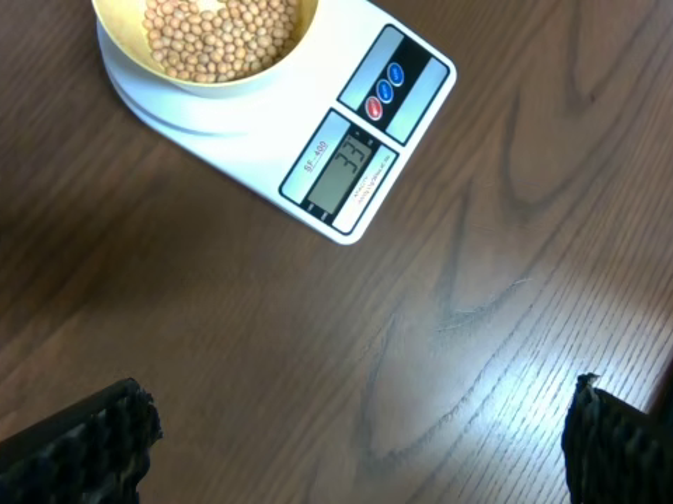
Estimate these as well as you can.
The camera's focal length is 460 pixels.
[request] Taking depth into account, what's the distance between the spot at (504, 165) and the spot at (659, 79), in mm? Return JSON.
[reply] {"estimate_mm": 150}
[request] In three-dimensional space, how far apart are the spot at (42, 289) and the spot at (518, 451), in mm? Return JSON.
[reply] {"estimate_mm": 337}
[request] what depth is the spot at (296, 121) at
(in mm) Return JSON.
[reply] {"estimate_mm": 299}
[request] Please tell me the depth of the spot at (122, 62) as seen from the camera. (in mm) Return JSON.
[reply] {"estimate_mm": 279}
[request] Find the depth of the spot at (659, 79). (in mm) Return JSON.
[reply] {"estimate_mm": 339}
